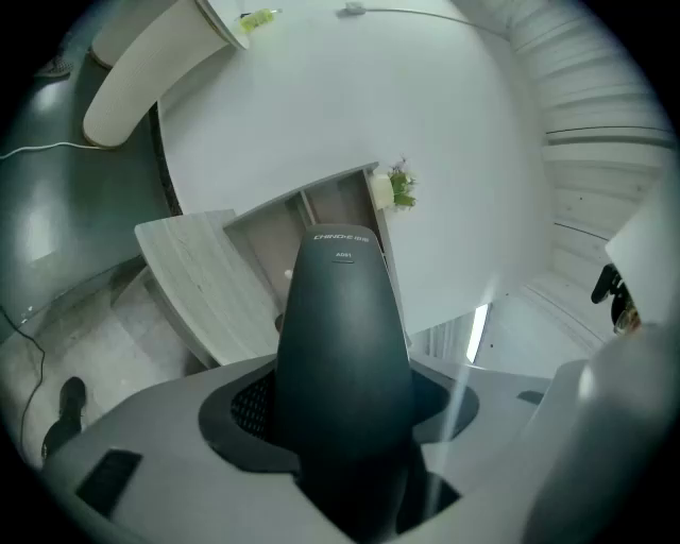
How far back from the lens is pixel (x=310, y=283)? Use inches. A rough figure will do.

It's roughly 4 inches from the lens.

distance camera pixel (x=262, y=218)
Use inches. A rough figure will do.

Somewhere near 25 inches.

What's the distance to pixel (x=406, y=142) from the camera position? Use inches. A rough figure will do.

Estimated at 22 inches.

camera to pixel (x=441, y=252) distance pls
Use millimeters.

739 millimeters.

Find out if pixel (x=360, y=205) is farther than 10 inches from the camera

Yep.

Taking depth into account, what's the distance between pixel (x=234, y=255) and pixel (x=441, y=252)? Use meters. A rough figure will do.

Roughly 0.95 meters in a straight line.

